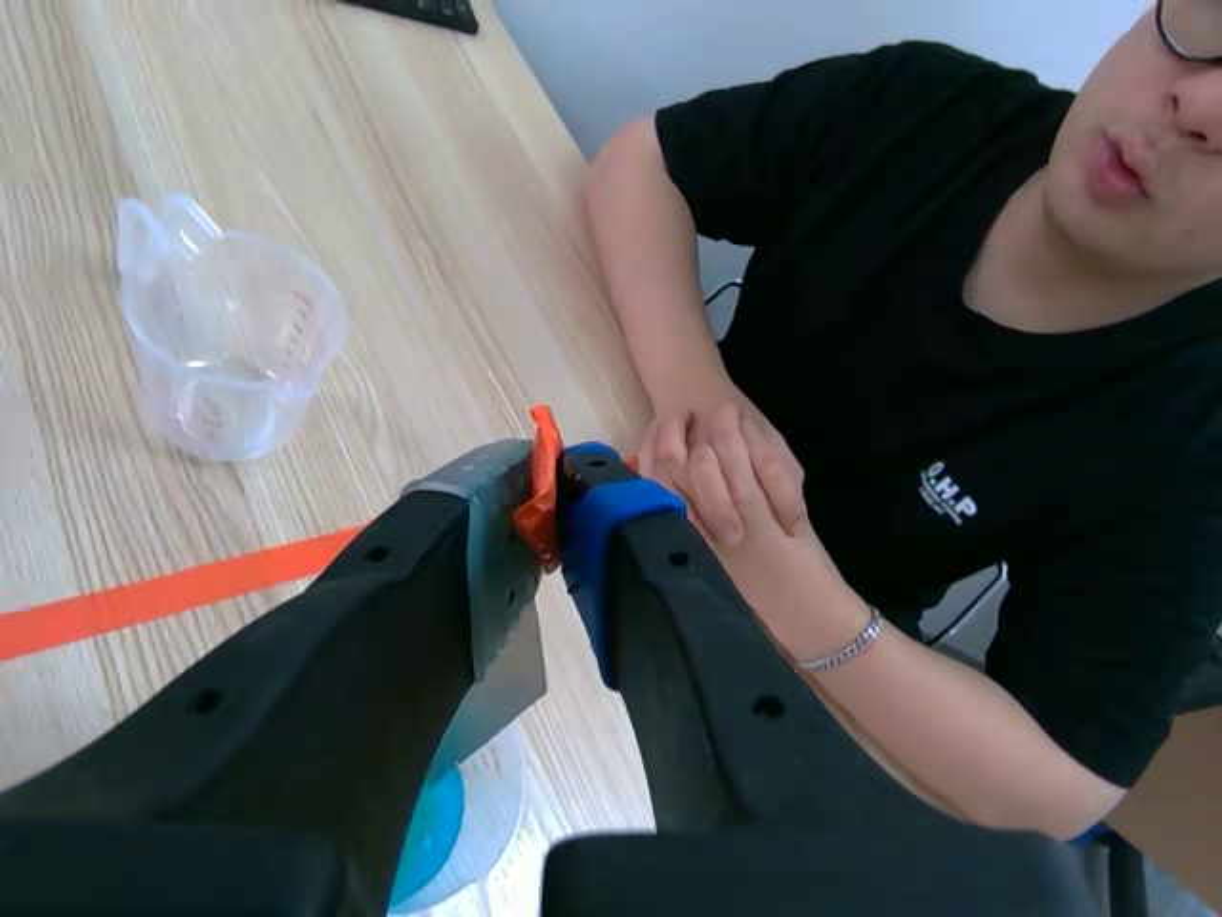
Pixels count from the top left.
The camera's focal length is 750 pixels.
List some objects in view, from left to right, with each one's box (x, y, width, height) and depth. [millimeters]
orange tape strip: [0, 527, 361, 134], 314 mm
clear plastic measuring cup: [116, 193, 232, 267], 412 mm
clear container with blue: [390, 724, 135, 191], 324 mm
silver bracelet: [798, 606, 84, 68], 485 mm

